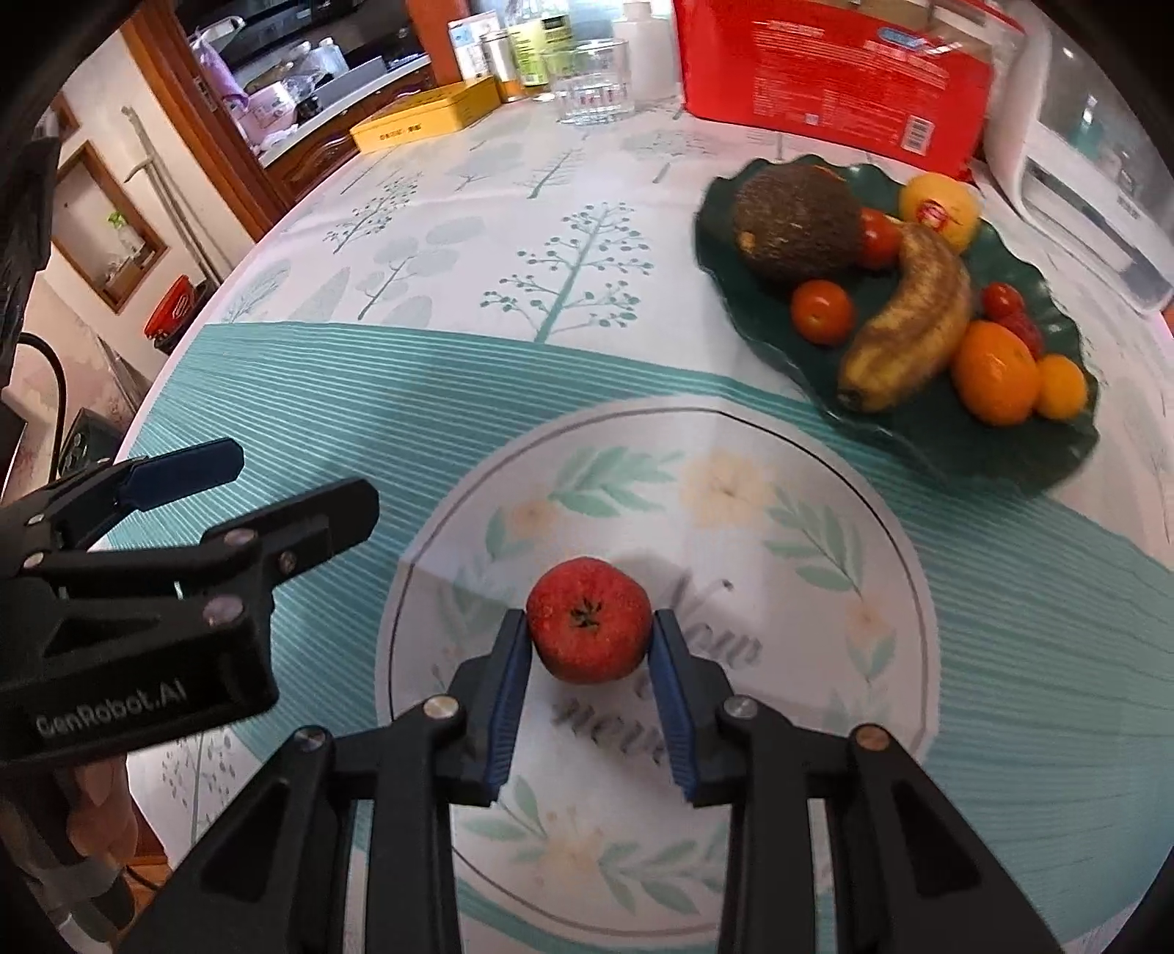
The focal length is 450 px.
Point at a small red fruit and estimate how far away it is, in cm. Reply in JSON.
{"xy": [588, 617], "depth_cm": 10.8}
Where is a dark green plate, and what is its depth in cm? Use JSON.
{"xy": [931, 428], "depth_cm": 13.8}
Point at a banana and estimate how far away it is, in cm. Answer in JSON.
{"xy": [910, 339], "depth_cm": 12.2}
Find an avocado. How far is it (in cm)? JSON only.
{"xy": [797, 216], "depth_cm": 13.7}
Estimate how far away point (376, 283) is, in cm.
24.3
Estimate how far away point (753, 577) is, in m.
0.140
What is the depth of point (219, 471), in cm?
13.6
